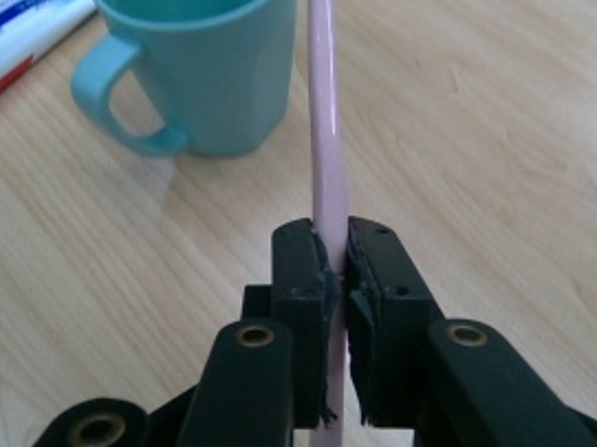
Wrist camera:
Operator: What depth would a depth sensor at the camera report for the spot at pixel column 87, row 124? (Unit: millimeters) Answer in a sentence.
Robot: It's 279 mm away.
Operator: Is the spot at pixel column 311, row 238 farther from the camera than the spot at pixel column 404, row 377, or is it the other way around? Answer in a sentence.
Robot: The more distant is the spot at pixel column 311, row 238.
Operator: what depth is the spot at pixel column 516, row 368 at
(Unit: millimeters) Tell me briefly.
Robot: Approximately 64 mm.
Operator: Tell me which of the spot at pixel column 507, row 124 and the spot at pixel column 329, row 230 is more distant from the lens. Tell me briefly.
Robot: Farther: the spot at pixel column 507, row 124
